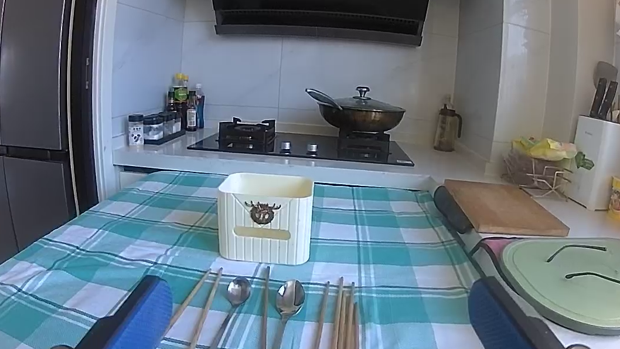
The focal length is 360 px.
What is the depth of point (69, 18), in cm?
90.1
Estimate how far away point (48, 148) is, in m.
1.022
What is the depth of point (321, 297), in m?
0.517
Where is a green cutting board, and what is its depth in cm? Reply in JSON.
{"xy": [586, 284], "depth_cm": 39.1}
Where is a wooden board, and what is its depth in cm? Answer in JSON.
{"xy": [495, 208], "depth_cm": 69.8}
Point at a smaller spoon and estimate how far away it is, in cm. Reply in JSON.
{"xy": [238, 290], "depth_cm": 48.7}
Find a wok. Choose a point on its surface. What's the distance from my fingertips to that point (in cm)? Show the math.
Where the fingertips would meet: at (321, 269), depth ≈ 12.9 cm
Wok: at (358, 112), depth ≈ 116.9 cm
Forward = object depth − fingertip depth = 116.9 − 12.9 = 104.0 cm
Right of the fingertips ≈ 13.2 cm
Down from the fingertips ≈ -22.5 cm
Total distance = √(forward² + right² + down²) = √(104.0² + 13.2² + (-22.5)²) = 107.2 cm
